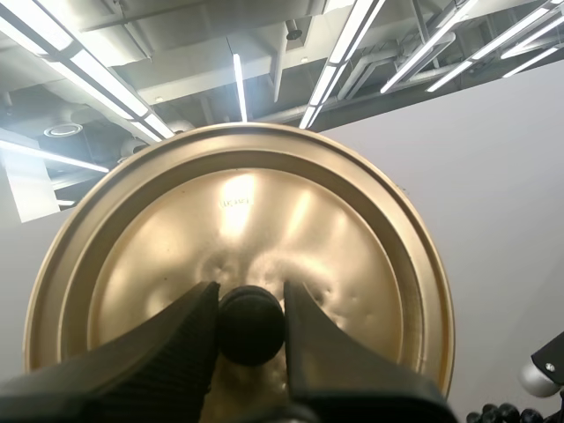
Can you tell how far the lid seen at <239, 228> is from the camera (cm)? 14.7 cm
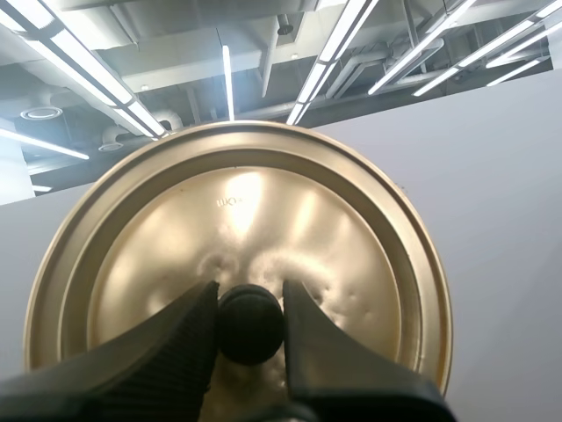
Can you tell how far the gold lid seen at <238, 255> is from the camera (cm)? 14.7 cm
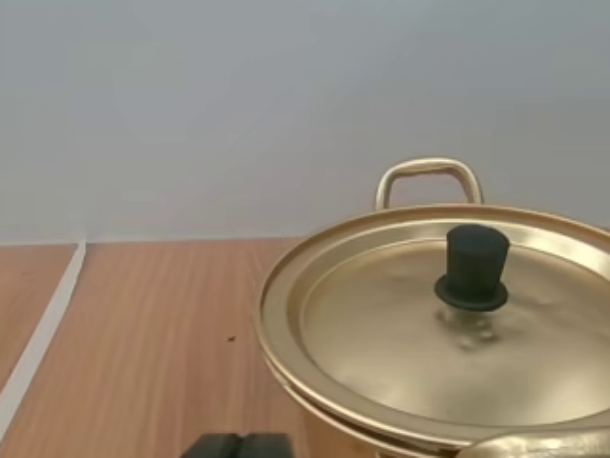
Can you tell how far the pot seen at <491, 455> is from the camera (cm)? 19.0 cm
